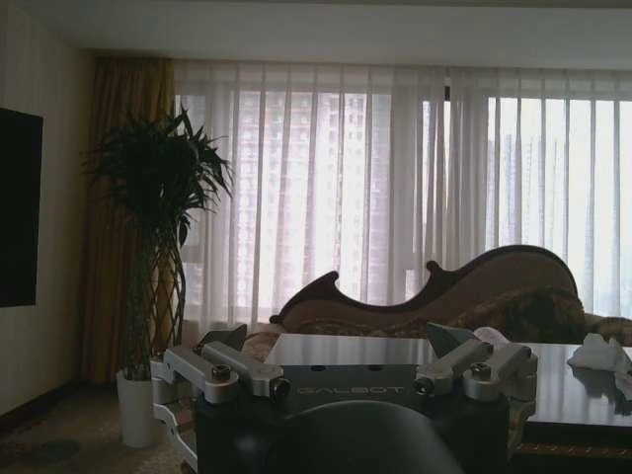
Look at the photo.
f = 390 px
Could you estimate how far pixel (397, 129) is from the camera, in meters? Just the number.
2.75
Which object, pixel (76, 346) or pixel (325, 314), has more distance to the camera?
pixel (76, 346)
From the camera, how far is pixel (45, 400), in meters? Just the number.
2.31
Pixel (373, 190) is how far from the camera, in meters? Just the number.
2.74
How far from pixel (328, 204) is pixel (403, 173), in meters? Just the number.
0.58
